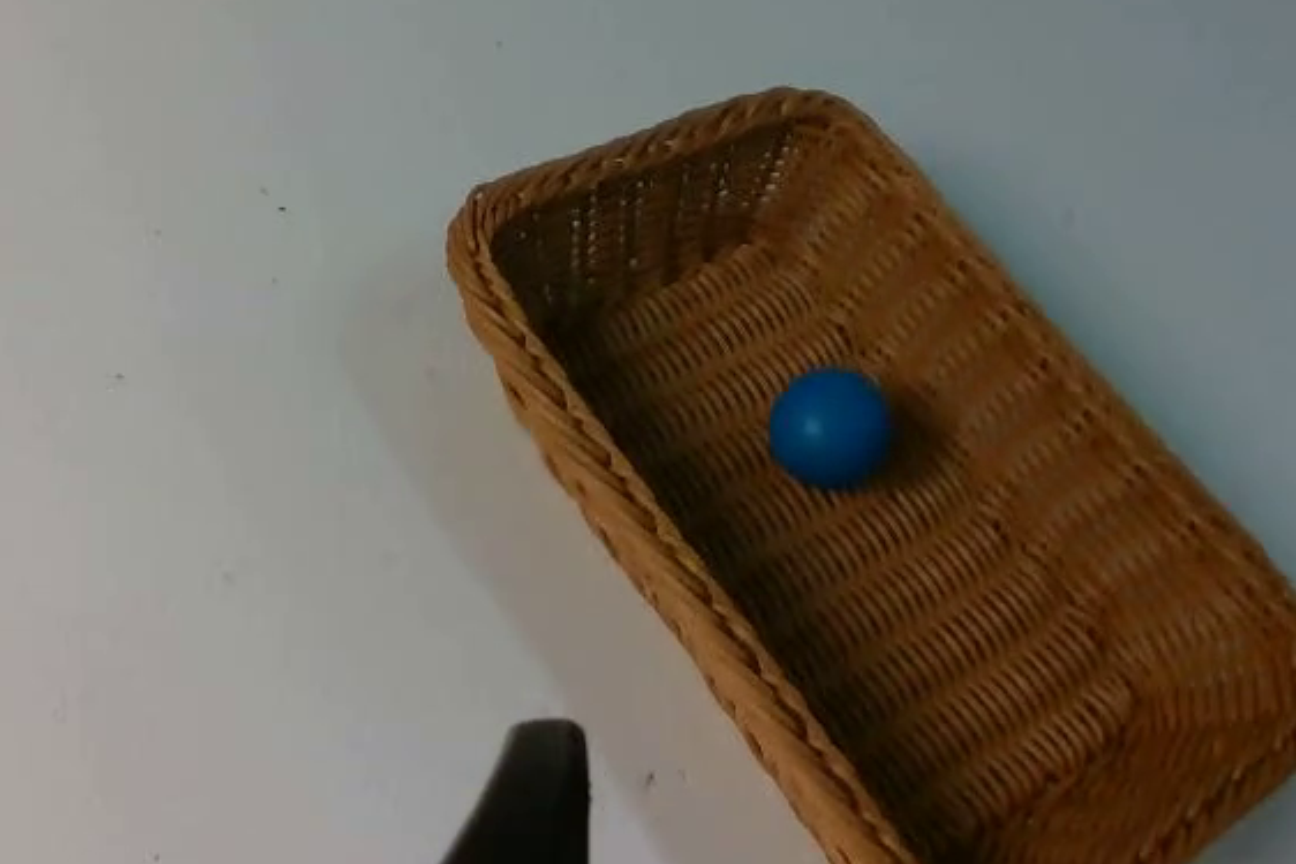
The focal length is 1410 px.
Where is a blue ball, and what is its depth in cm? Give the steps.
Pixel: (831, 415)
Edge pixels: (771, 428), (891, 428)
Size in the image = 891 - 771 = 120 px
Physical size: about 4.2 cm
Distance = focal length * physical size / size in the image = 1410 * 4.2 / 120 = 49.4 cm
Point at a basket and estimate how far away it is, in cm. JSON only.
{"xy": [1011, 667], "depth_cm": 50.8}
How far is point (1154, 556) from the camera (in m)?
0.510
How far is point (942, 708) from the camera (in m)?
0.493
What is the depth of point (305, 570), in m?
0.469
